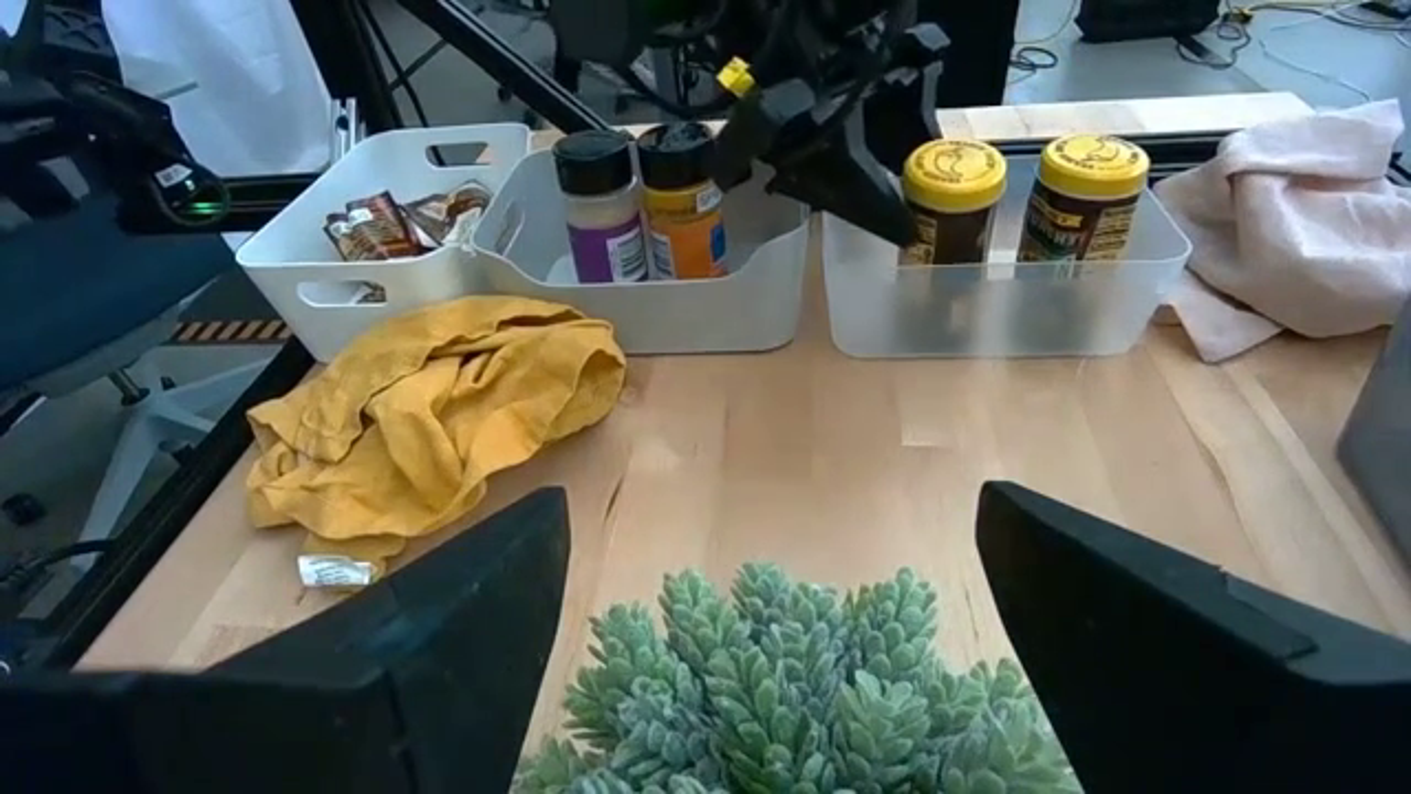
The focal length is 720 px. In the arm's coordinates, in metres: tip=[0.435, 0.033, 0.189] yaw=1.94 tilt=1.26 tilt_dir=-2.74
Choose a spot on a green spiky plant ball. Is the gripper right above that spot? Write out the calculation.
Green spiky plant ball: at (790, 693)
Spot straight below the gripper: (781, 699)
Gap right in the image ≈ 0.002 m
Gap up in the image ≈ 0.002 m
Image right, in the arm's axes = (cos(yaw), sin(yaw)) = (cos(1.94), sin(1.94)) = (-0.361, 0.933)
Image up, in the arm's axes = (-sin(yaw), cos(yaw)) = (-0.933, -0.361)
Move = gap right × image right + gap up × image up = 0.002 × (-0.361, 0.933) + 0.002 × (-0.933, -0.361) = (-0.003, 0.001) m
Target = tip + move = (0.435, 0.033) + (-0.003, 0.001) = (0.432, 0.034) m
Length of the move = √((-0.003)² + 0.001²) = 0.003 m
Lined up (within 0.02 m)? 0.003 < 0.02, so yes
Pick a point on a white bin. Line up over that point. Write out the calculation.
White bin: at (305, 279)
Spot straight below the gripper: (781, 699)
Gap right in the image ≈ -0.258 m
Gap up in the image ≈ 0.304 m
Image right, in the arm's axes = (cos(yaw), sin(yaw)) = (cos(1.94), sin(1.94)) = (-0.361, 0.933)
Image up, in the arm's axes = (-sin(yaw), cos(yaw)) = (-0.933, -0.361)
Move = gap right × image right + gap up × image up = -0.258 × (-0.361, 0.933) + 0.304 × (-0.933, -0.361) = (-0.190, -0.350) m
Target = tip + move = (0.435, 0.033) + (-0.190, -0.350) = (0.245, -0.317) m
Length of the move = √((-0.190)² + (-0.350)²) = 0.398 m
Lined up already (within 0.02 m)? 0.398 ≥ 0.02, so no
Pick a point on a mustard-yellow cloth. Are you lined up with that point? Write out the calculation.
Mustard-yellow cloth: at (481, 376)
Spot straight below the gripper: (781, 699)
Gap right in the image ≈ -0.138 m
Gap up in the image ≈ 0.224 m
Image right, in the arm's axes = (cos(yaw), sin(yaw)) = (cos(1.94), sin(1.94)) = (-0.361, 0.933)
Image up, in the arm's axes = (-sin(yaw), cos(yaw)) = (-0.933, -0.361)
Move = gap right × image right + gap up × image up = -0.138 × (-0.361, 0.933) + 0.224 × (-0.933, -0.361) = (-0.159, -0.210) m
Target = tip + move = (0.435, 0.033) + (-0.159, -0.210) = (0.276, -0.177) m
Length of the move = √((-0.159)² + (-0.210)²) = 0.263 m
Lined up (within 0.02 m)? 0.263 ≥ 0.02, so no
